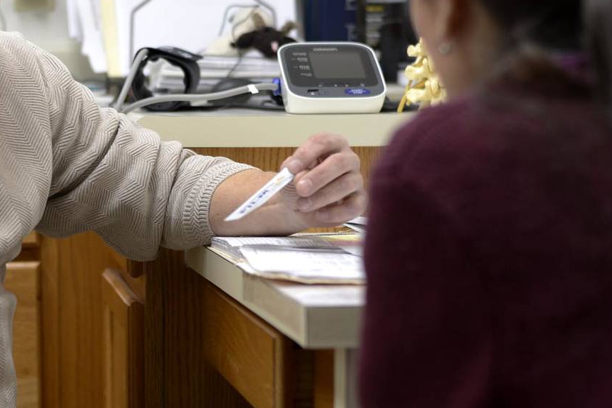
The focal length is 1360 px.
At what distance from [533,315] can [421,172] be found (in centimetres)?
10

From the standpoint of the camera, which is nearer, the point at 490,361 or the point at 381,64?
the point at 490,361

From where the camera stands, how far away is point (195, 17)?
2.46 meters

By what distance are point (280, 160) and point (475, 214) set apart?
3.66ft

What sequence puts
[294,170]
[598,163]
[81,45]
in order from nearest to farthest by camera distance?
[598,163], [294,170], [81,45]

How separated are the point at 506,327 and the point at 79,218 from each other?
2.92 feet

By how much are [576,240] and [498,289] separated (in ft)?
0.16

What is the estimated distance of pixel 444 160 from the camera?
0.74m

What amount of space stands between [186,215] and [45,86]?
225 mm

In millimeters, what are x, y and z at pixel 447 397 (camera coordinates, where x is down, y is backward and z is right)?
(104, -749, 75)

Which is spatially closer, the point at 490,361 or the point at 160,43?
the point at 490,361

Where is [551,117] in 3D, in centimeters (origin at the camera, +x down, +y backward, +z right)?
(-4, -72, 13)

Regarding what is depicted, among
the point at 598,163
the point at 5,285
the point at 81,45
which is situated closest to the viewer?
the point at 598,163

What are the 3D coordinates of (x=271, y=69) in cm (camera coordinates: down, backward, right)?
(-21, -218, -6)

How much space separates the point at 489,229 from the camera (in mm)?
716

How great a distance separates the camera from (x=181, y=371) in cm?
164

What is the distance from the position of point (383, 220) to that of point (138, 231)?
30.5 inches

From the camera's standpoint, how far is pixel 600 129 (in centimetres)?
72

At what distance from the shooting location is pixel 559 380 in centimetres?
71

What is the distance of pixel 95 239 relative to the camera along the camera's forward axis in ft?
6.66

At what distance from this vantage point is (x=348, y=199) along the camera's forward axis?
1.47 metres

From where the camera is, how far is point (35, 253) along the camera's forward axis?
2215 millimetres

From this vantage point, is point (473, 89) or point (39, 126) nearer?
point (473, 89)
